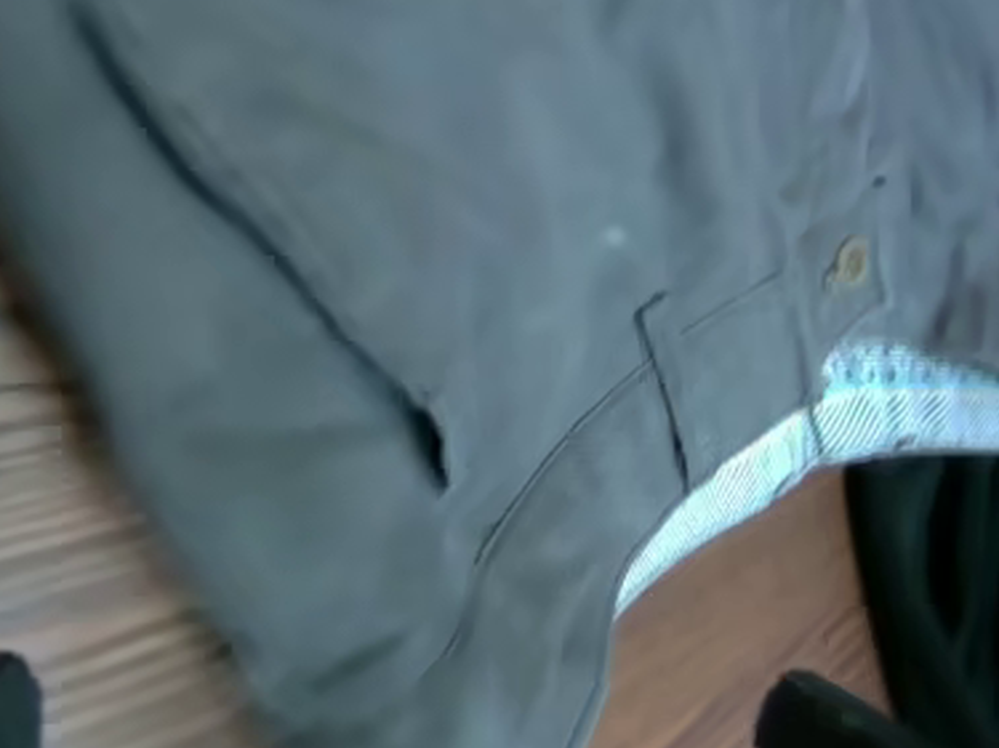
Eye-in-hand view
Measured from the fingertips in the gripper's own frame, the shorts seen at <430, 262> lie 0.5 centimeters to the right, 2.3 centimeters up and 8.7 centimeters forward.
